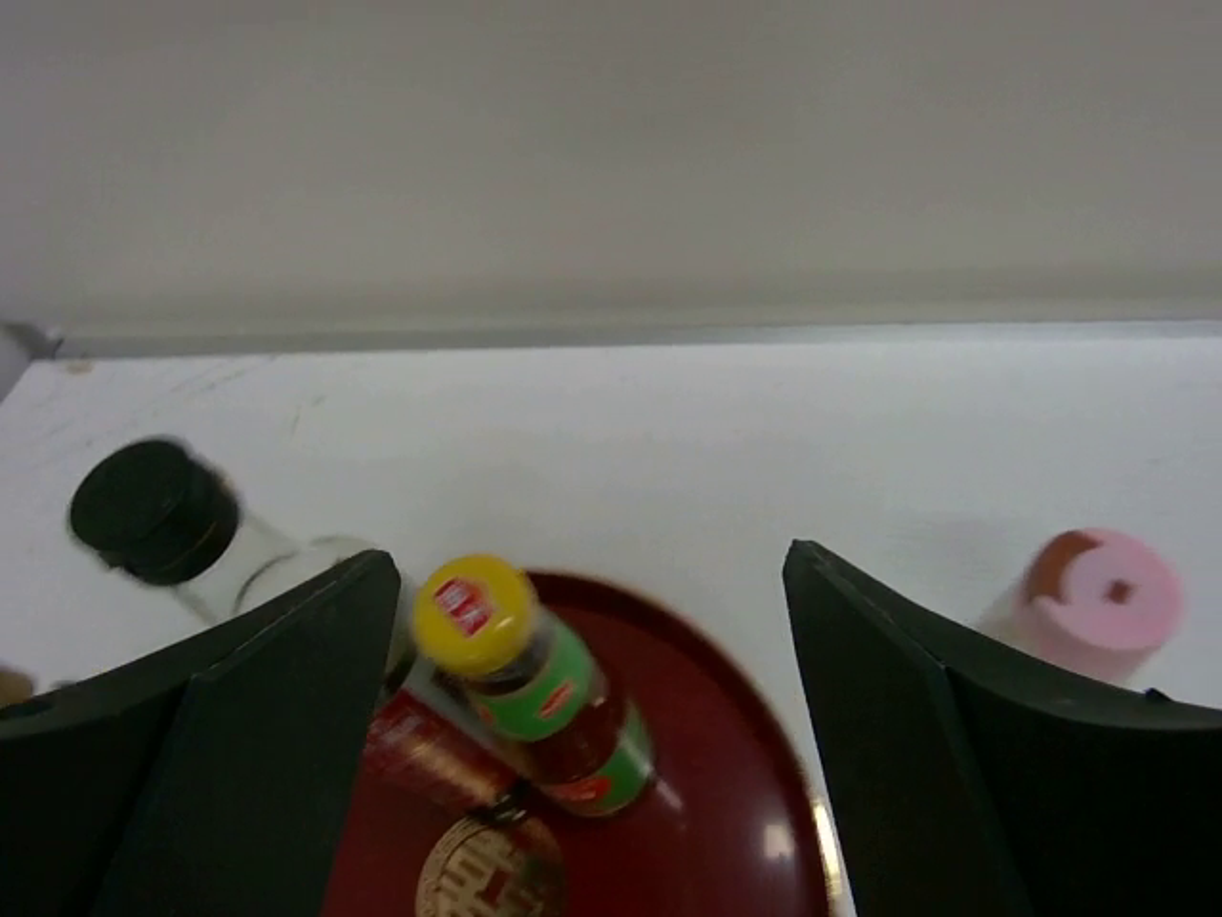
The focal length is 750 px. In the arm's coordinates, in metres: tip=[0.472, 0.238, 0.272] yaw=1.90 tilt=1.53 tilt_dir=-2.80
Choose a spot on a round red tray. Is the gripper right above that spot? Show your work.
Round red tray: at (718, 841)
Going straight down, the gripper lands at: (716, 826)
Gap right in the image ~ 0.001 m
Gap up in the image ~ -0.006 m
Image right, in the arm's axes = (cos(yaw), sin(yaw)) = (cos(1.90), sin(1.90)) = (-0.323, 0.946)
Image up, in the arm's axes = (-sin(yaw), cos(yaw)) = (-0.946, -0.323)
Move = gap right * image right + gap up * image up = 0.001 * (-0.323, 0.946) + (-0.006) * (-0.946, -0.323) = (0.005, 0.003) m
New position = tip + move = (0.472, 0.238) + (0.005, 0.003) = (0.477, 0.241) m
Distance to move = sqrt(0.005**2 + 0.003**2) = 0.006 m
Lined up (within 0.02 m)? 0.006 < 0.02, so yes
